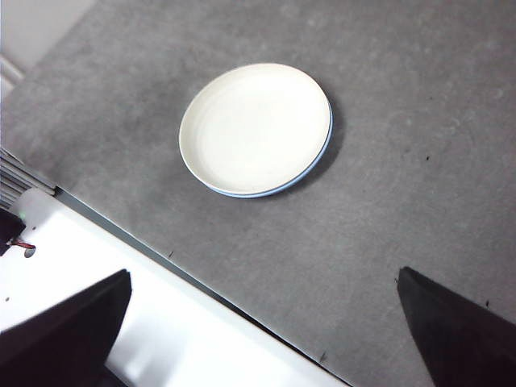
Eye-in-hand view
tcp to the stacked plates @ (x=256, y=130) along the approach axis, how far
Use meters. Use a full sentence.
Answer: The fingertips would draw level with the stacked plates @ (x=256, y=130) after a forward move of 0.39 m.
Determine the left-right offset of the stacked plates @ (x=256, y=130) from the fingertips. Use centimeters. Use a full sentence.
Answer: In the left-right direction, the stacked plates @ (x=256, y=130) is displaced from the claw by 1 cm to the left.
